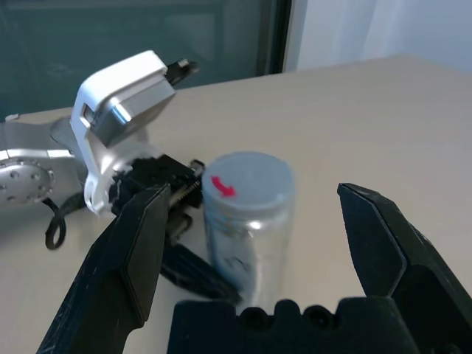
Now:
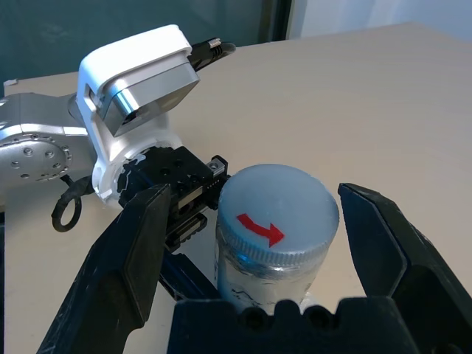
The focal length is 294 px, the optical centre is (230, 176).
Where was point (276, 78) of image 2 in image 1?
[271, 107]
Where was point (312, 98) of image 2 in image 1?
[307, 125]
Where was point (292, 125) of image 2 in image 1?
[287, 150]
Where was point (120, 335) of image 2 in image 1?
on the gripper
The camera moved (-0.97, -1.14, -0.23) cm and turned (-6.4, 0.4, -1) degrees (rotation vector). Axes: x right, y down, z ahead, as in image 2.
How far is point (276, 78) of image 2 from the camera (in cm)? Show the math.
Match in image 1: (271, 107)
Lens distortion: small
Corrected for the turn = (271, 107) rotated by (6.4, -0.4, 1) degrees = (272, 72)
Parallax in y = 72 - 78 = -6 px, too small to triangulate
Depth ≈ 64.5 cm
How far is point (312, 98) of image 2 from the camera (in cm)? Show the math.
Match in image 1: (307, 125)
Lens distortion: small
Corrected for the turn = (307, 125) rotated by (6.4, -0.4, 1) degrees = (308, 92)
Parallax in y = 92 - 98 = -6 px, too small to triangulate
Depth ≈ 58.4 cm
